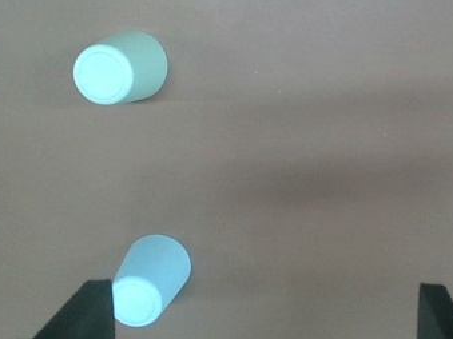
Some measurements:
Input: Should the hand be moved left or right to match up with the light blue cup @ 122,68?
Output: left
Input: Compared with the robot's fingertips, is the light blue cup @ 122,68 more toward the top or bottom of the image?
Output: top
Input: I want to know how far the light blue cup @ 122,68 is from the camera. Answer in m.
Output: approximately 0.47m
